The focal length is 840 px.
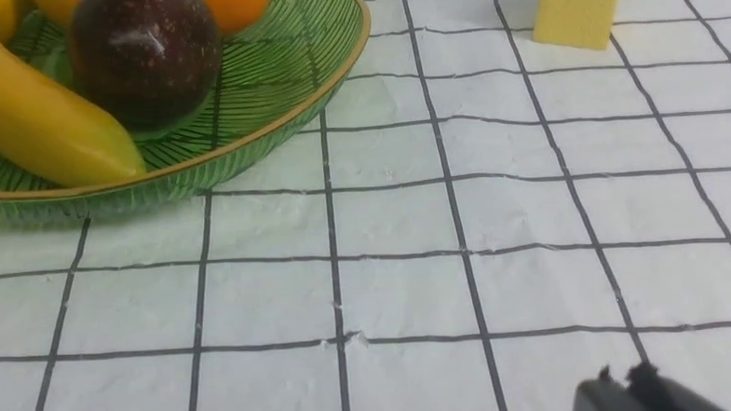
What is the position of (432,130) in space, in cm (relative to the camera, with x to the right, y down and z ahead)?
(2.9, -3.2, 37.0)

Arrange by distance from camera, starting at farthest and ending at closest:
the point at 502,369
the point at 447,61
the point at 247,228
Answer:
1. the point at 447,61
2. the point at 247,228
3. the point at 502,369

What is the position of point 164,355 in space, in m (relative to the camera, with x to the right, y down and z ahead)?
(-0.067, 0.050, 0.276)

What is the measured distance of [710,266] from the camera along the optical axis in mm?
308

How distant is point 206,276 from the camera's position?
303 mm

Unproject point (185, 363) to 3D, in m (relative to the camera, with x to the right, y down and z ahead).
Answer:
(-0.059, 0.052, 0.274)

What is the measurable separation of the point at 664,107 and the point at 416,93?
0.106m

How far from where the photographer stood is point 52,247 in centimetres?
31.5

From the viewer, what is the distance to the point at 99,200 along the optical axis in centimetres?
29.6

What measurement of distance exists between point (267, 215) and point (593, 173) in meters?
0.131

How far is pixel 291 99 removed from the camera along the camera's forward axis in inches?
14.99

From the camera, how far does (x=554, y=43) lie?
421 mm

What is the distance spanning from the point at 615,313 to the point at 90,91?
0.218 meters

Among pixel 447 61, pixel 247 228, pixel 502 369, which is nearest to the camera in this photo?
pixel 502 369

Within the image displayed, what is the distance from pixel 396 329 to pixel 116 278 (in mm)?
104

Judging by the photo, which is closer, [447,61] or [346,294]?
[346,294]

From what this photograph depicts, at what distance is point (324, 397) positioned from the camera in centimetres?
26.4

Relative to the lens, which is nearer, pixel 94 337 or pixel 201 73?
pixel 94 337

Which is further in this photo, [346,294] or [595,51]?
[595,51]

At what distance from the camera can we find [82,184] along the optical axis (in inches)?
12.53

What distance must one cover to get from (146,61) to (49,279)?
94mm

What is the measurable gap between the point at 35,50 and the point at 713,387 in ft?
1.102

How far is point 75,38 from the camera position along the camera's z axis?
0.337 m
